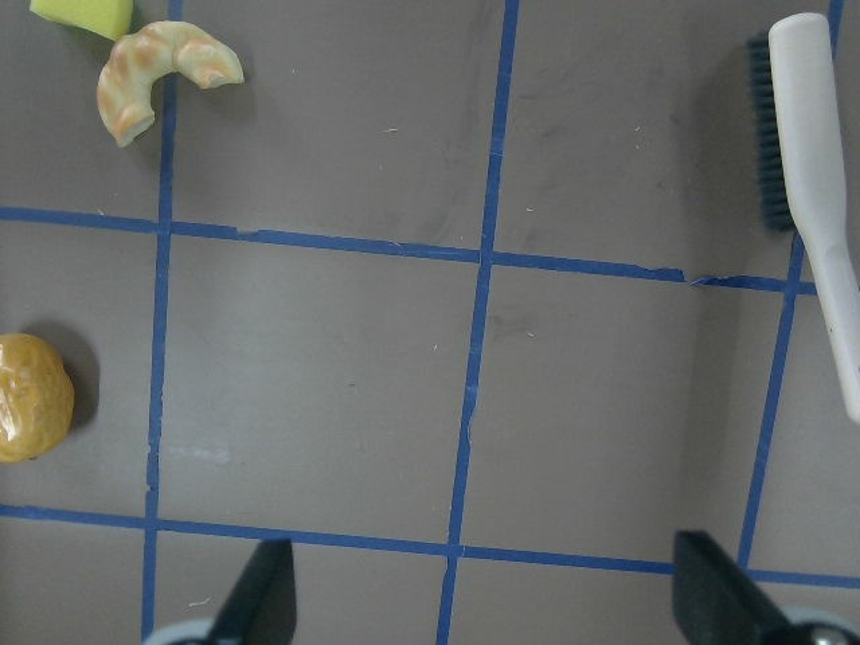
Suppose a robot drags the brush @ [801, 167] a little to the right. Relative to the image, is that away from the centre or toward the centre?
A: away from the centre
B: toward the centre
A

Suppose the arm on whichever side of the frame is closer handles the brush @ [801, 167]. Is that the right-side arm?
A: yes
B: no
A

